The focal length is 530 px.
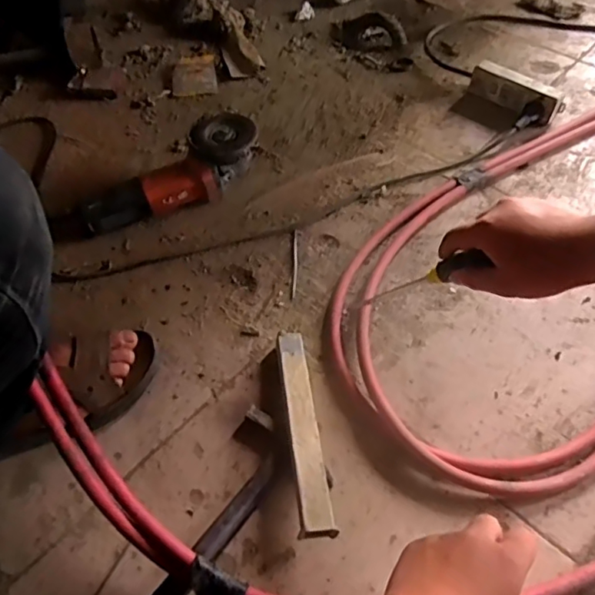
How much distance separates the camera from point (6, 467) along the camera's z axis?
0.569m

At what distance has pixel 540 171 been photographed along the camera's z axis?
820 mm

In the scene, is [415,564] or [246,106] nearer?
[415,564]

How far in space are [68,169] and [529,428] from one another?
2.494 feet

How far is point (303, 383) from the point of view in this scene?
1.961 feet

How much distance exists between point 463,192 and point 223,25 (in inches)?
23.12

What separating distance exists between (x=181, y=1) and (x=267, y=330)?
2.616 ft

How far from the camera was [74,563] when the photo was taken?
1.697ft

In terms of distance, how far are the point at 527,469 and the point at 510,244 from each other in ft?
0.844

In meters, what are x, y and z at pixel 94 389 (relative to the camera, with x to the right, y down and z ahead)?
(-0.222, 0.100, 0.582)

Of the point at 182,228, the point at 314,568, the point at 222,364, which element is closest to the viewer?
the point at 314,568

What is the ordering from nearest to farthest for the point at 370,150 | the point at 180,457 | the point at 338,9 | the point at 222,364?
the point at 180,457
the point at 222,364
the point at 370,150
the point at 338,9

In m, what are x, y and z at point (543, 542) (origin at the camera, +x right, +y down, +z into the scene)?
(0.242, 0.241, 0.526)

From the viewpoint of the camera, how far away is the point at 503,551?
0.375 meters

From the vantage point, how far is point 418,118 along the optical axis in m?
0.899

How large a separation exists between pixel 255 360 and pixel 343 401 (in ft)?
0.381

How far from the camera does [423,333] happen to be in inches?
26.05

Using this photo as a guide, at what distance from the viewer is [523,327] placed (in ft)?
2.164

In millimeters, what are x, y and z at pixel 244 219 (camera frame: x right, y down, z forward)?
(-78, -114, 777)

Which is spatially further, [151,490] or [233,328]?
[233,328]

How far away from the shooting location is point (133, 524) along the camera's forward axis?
0.496 metres

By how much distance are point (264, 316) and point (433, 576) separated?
0.384 meters

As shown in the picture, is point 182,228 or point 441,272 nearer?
point 441,272
